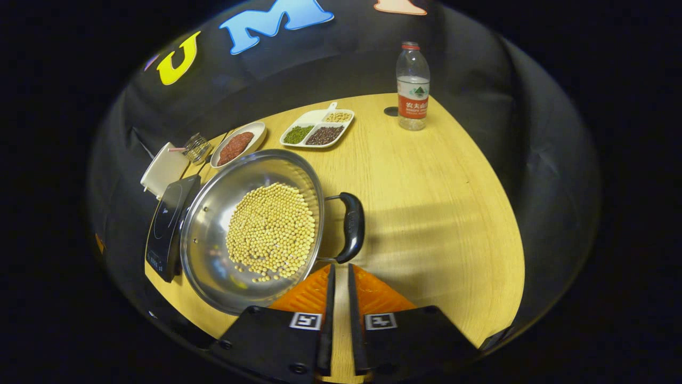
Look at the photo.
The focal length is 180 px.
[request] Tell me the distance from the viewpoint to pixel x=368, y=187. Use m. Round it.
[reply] That's 0.26 metres.
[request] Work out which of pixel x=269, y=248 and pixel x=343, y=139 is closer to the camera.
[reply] The nearer one is pixel x=269, y=248.
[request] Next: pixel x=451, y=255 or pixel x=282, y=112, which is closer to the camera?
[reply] The nearer one is pixel x=451, y=255.
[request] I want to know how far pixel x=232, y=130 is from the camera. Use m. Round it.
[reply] Maybe 0.58 metres.
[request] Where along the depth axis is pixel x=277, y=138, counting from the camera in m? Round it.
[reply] Its depth is about 0.42 metres.
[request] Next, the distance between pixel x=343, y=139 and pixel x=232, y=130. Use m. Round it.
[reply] They're about 0.57 metres apart.
